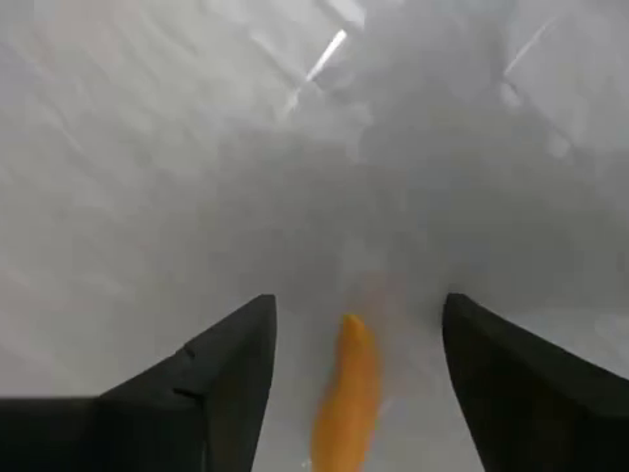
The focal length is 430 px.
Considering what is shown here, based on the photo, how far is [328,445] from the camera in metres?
0.119

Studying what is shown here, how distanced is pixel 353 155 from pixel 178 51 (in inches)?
1.69

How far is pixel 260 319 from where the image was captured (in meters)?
0.088

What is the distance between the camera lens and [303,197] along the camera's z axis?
96mm

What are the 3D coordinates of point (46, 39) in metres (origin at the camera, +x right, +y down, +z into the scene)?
(-0.060, -0.044, 0.095)

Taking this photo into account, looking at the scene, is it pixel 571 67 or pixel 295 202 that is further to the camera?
pixel 295 202

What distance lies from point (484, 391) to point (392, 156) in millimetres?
51

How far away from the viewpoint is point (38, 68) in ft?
0.323

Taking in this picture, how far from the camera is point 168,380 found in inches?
2.47

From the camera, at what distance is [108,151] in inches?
4.03

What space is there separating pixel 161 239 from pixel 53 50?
1.92 inches

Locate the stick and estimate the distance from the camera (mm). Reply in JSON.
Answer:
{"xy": [349, 391], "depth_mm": 112}

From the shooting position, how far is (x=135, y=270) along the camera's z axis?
11.4cm

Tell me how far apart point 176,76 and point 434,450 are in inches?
4.50

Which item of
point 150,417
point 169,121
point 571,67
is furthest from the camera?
point 169,121

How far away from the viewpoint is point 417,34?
79 mm

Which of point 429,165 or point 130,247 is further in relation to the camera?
point 130,247

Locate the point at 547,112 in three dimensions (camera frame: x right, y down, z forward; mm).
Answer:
(44, -23, 79)
